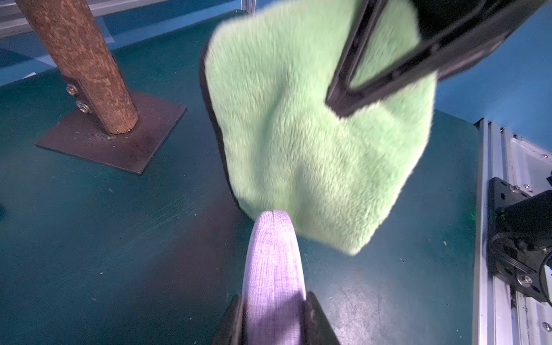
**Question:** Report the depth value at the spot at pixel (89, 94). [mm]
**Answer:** 218 millimetres

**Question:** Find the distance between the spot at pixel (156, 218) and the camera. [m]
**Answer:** 0.224 metres

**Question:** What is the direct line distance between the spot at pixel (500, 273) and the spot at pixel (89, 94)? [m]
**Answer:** 0.551 metres

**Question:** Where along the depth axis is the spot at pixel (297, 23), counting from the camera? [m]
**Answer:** 0.094 metres

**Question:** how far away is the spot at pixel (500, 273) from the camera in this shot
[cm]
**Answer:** 25.4 centimetres

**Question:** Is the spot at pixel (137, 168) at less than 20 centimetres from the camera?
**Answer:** No

